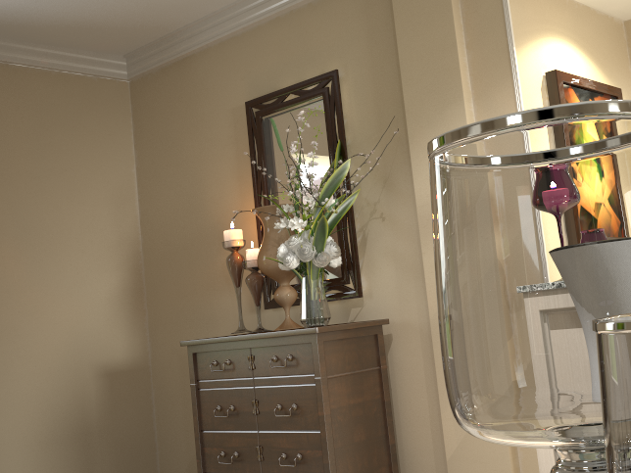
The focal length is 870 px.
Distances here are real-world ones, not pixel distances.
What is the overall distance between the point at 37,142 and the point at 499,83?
241cm

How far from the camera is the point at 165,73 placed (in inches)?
183

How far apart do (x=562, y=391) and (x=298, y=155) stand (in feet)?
10.9

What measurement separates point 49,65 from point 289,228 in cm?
171

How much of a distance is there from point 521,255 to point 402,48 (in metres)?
2.85

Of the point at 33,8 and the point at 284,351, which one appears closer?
the point at 284,351

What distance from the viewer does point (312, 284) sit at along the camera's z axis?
338cm

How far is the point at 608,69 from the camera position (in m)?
3.78

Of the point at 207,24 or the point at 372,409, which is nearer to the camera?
the point at 372,409

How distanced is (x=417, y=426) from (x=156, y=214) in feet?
6.41

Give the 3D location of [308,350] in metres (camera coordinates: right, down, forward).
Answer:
(-0.03, 0.43, 3.30)

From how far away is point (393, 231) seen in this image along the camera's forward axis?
357 cm

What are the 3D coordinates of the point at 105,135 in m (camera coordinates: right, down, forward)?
(-1.13, -0.54, 4.72)

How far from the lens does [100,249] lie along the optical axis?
461 cm

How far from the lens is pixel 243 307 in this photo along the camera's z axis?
421 centimetres

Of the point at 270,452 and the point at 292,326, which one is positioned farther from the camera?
the point at 292,326

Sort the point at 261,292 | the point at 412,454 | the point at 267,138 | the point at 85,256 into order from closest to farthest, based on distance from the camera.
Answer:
the point at 412,454, the point at 261,292, the point at 267,138, the point at 85,256

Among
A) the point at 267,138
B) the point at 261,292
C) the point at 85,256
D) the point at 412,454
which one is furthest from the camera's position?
the point at 85,256

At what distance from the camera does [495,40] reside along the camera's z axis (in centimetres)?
323

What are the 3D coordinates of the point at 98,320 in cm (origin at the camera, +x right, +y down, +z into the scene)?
(-111, 43, 454)

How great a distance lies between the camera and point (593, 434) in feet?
2.29

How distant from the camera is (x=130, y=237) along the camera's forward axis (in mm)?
4749

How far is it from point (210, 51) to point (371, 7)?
1.07 metres
